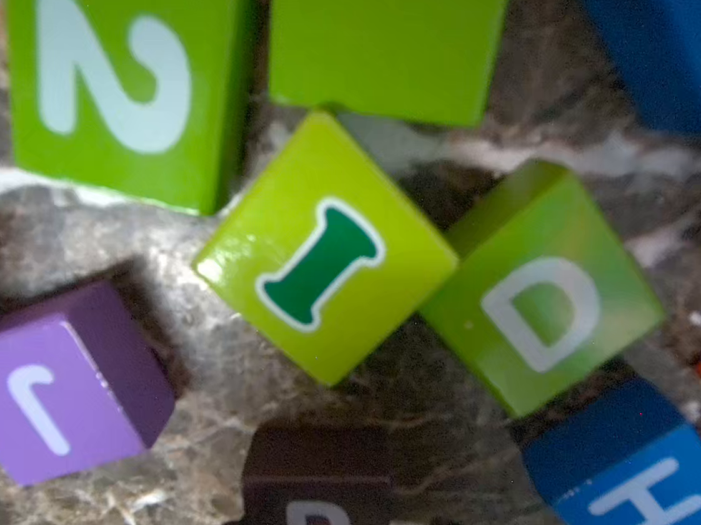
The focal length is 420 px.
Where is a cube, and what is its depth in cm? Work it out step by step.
Position in the image: (545, 304)
Edges: (473, 209), (591, 371)
Span in pixels = √((591 - 473)² + (371 - 209)²) = 200 px
Actual span ≈ 3.3 cm
Depth = focal length × actual span / span in pixels = 420 × 3.3 / 200 = 6.9 cm
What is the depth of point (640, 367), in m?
0.089
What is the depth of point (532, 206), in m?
0.061
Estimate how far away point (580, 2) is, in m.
0.064
